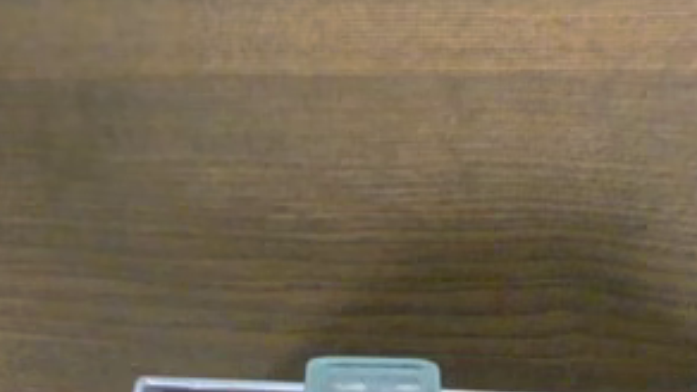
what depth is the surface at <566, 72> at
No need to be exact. I'd say 29 cm.
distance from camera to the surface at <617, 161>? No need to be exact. It's 28 cm away.
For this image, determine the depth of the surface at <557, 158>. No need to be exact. It's 28 cm away.
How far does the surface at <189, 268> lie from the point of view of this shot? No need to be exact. About 28 cm.
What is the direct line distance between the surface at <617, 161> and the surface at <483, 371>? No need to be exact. ~9 cm
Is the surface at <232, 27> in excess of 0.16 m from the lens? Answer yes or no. Yes
